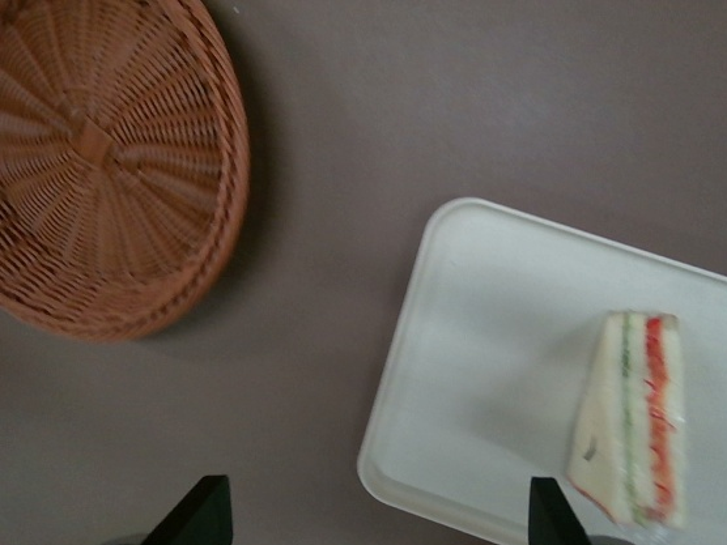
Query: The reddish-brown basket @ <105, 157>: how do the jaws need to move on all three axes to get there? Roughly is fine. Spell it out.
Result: left: nine inches, up: five inches, forward: ten inches
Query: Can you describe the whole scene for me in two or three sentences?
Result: A round, reddish-brown woven basket sits at the upper left of a plain grey-brown surface. At the lower right is a pale tray holding a wedge-shaped sandwich with white, green and red layers. Two dark gripper fingers show along the bottom edge.
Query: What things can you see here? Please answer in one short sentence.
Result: I can see a woven basket, a pale tray, a sandwich and the dark tips of a gripper.
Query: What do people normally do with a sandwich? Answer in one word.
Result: Eat
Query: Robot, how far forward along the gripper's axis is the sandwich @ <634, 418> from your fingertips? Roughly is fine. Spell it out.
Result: six inches
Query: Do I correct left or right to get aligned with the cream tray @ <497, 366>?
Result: right
